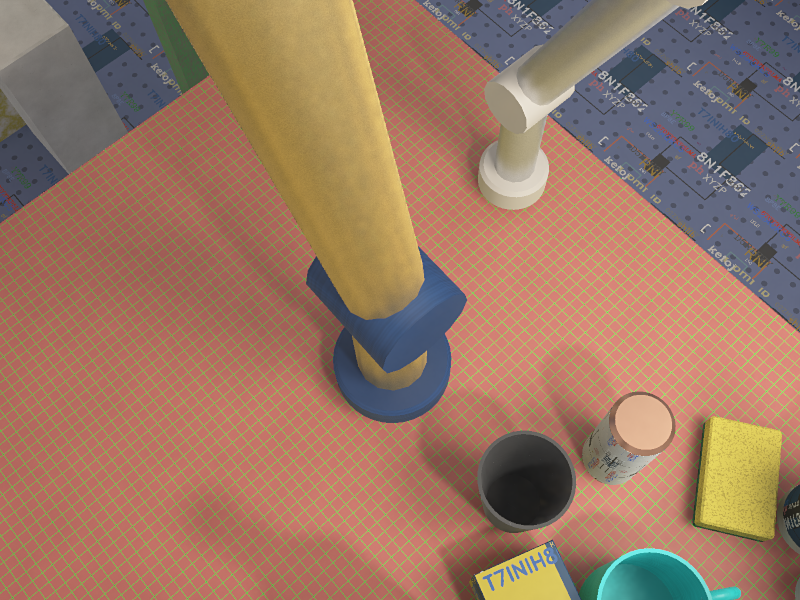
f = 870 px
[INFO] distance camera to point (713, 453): 31.4 inches
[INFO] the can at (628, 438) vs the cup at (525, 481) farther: The cup
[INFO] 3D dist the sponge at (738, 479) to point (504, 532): 8.5 inches
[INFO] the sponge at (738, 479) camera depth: 31.0 inches
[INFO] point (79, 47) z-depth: 64.8 inches
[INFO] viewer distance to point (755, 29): 80.9 inches
